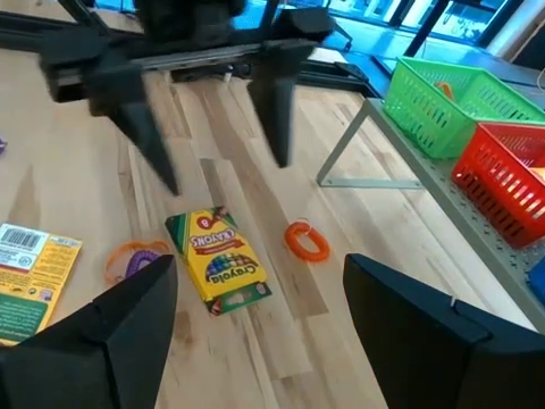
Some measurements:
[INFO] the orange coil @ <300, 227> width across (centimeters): 6
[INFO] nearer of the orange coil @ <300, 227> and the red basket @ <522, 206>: red basket
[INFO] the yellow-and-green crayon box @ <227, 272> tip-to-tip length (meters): 0.11
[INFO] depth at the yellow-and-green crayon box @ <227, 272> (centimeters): 36
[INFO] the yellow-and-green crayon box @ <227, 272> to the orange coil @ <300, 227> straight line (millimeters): 120
